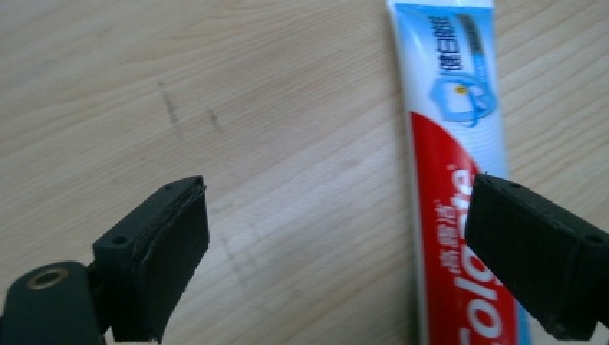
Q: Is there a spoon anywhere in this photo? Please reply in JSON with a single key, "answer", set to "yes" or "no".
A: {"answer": "no"}
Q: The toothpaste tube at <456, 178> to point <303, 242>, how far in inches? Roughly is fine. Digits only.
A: 3
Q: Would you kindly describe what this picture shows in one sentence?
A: A Colgate toothpaste tube lies on a wood-grain surface, with two gripper fingers visible at the lower left and right, the right one partly covering the tube.
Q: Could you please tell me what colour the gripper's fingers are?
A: Black
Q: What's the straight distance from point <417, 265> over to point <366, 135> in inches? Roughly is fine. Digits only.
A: 3
